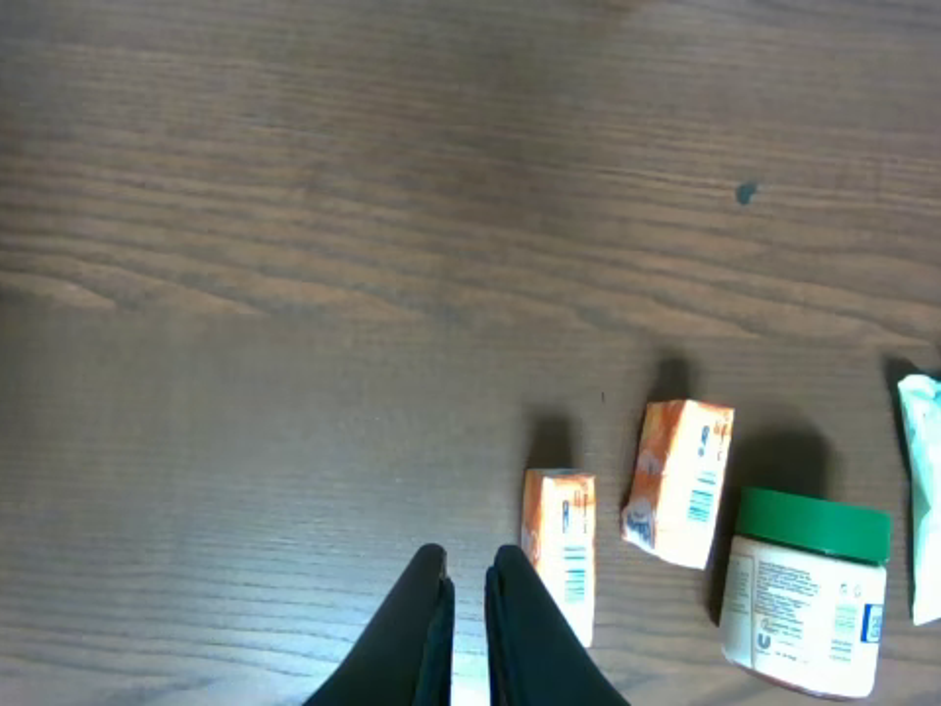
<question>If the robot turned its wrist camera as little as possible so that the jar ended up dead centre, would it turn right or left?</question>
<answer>right</answer>
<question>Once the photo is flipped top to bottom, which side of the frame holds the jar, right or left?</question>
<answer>right</answer>
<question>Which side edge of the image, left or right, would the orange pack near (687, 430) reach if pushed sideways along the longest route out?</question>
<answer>left</answer>
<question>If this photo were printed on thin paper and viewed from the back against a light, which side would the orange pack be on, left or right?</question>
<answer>left</answer>
